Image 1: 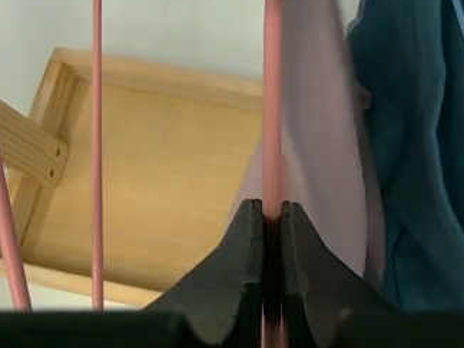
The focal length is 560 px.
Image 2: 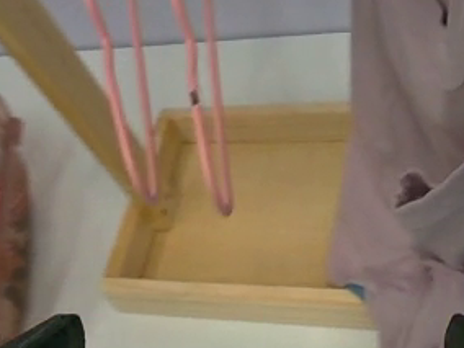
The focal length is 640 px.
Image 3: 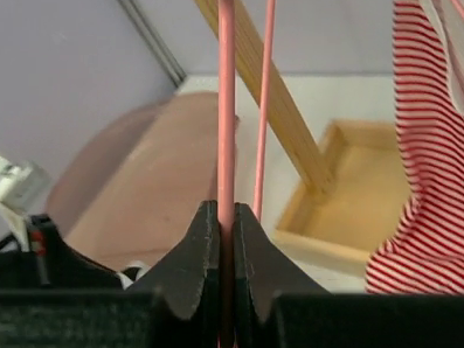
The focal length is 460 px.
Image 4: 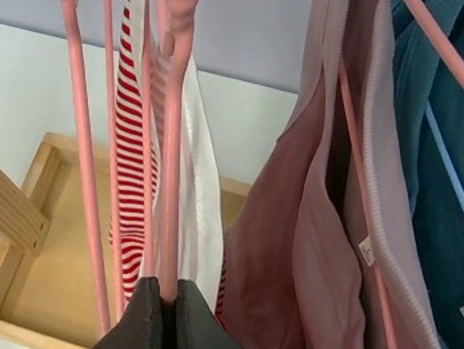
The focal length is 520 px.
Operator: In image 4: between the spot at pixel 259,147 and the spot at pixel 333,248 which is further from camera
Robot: the spot at pixel 259,147
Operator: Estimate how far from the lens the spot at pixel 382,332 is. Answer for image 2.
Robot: 528 millimetres
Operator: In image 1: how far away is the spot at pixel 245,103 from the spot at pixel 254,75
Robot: 53 millimetres
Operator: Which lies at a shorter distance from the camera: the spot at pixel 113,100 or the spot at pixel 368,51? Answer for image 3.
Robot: the spot at pixel 368,51
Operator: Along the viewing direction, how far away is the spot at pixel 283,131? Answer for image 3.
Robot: 588 millimetres
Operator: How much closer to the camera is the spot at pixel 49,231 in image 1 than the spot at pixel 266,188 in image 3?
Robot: 194 millimetres
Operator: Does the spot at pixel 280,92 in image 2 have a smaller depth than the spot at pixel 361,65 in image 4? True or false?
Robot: false
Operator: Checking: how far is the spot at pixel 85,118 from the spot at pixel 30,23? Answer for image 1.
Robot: 147 millimetres
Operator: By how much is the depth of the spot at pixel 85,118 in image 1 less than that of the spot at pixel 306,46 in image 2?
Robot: 208 millimetres
